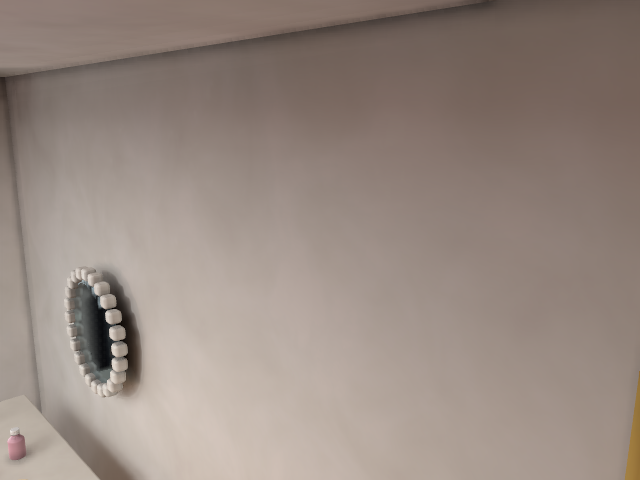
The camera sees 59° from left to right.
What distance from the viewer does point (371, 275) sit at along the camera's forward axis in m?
1.127

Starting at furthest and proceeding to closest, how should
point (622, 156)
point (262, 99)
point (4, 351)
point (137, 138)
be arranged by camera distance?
point (4, 351), point (137, 138), point (262, 99), point (622, 156)

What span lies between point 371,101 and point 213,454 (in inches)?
47.03

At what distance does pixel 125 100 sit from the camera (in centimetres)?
180.4

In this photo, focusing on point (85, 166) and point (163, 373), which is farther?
point (85, 166)

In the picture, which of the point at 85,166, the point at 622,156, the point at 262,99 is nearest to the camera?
the point at 622,156

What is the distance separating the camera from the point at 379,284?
43.88 inches

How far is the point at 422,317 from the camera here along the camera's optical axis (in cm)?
104.7

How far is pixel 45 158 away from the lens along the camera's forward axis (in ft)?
7.994

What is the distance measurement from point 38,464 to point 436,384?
65.47 inches

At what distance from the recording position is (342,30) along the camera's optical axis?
1.090 m

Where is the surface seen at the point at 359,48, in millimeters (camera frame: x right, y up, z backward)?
(74, 361, -1065)

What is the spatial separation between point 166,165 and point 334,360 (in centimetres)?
80.7

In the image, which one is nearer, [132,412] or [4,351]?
[132,412]

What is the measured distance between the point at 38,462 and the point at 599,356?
198.0cm

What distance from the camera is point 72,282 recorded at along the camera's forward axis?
7.048 feet

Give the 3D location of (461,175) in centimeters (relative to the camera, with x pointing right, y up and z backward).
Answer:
(23.6, 10.8, -94.3)

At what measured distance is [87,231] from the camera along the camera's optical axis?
2.203 metres

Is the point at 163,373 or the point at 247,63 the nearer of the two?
the point at 247,63

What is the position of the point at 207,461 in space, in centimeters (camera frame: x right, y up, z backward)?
(-34.8, -68.4, -174.9)

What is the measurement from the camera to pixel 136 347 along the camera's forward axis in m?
2.019

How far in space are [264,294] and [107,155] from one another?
928mm

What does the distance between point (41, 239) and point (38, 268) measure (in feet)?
0.599
